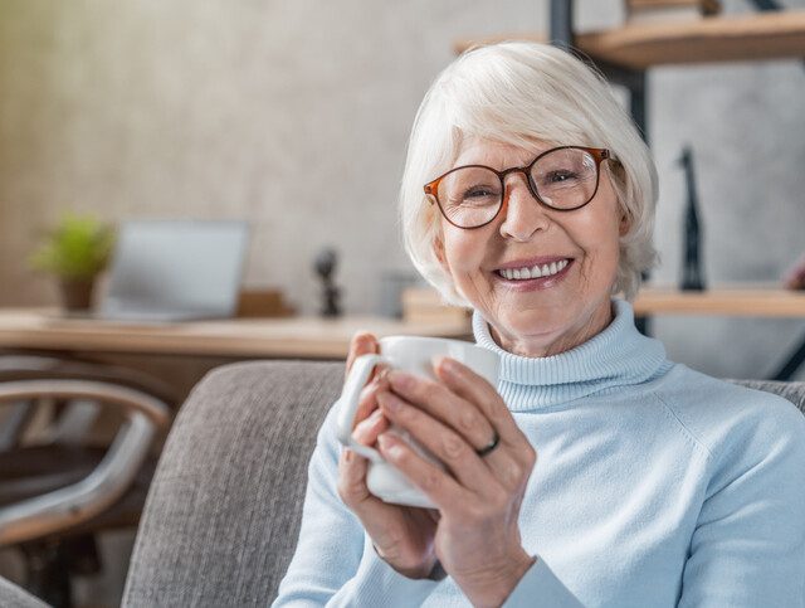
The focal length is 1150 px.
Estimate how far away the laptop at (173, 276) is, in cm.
288.9
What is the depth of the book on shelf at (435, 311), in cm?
246.7
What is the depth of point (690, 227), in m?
2.232
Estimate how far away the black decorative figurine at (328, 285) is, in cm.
290.2
